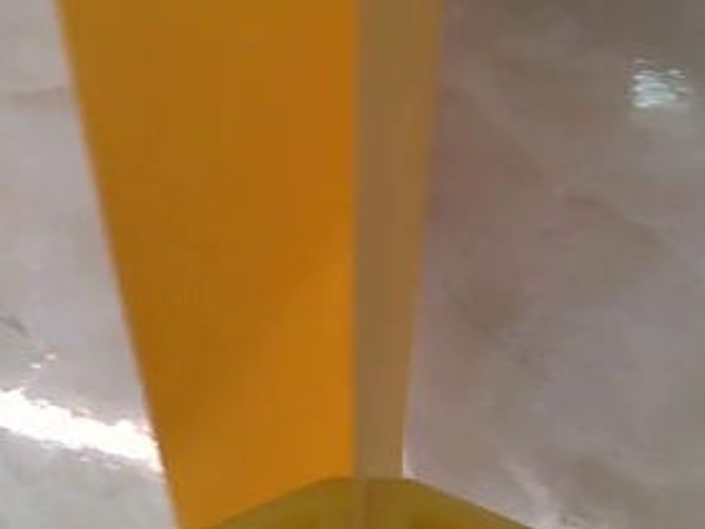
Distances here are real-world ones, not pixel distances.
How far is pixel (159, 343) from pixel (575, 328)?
0.080 m
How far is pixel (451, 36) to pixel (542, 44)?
0.016 m
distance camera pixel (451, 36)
0.174 m
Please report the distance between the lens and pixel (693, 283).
0.177 m
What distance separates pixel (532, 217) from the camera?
0.179 m
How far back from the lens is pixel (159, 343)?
0.199 m
